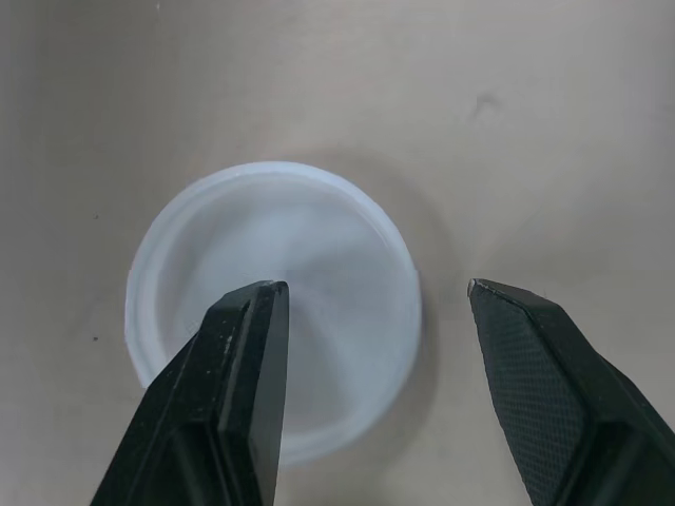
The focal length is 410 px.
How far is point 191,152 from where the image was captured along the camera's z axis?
107 millimetres

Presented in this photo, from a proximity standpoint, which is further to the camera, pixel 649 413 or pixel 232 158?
pixel 232 158

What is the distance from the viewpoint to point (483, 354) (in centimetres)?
9.9

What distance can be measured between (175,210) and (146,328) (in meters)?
0.031

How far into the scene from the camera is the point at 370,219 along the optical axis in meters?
0.104

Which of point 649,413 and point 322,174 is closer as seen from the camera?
point 649,413

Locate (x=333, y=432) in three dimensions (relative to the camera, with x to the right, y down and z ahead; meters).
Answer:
(-0.001, 0.044, 0.101)

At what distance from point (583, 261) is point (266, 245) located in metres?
0.082

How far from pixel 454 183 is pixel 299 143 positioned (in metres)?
0.041

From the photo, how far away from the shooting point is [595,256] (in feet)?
0.343

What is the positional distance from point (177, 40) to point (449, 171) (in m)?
0.082

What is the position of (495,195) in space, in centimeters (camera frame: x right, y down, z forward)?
(4.0, -1.5, 10.6)

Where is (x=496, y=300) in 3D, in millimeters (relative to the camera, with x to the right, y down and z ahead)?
(34, 10, 91)

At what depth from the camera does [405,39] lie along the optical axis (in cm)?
10.8

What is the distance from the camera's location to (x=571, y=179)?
106 mm

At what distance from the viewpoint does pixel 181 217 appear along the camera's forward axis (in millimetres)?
102

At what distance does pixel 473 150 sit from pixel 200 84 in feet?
0.244

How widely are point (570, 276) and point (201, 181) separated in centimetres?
9.6

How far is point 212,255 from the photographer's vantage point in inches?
4.07

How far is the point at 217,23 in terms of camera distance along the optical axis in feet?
0.363

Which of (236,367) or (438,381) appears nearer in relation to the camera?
(236,367)
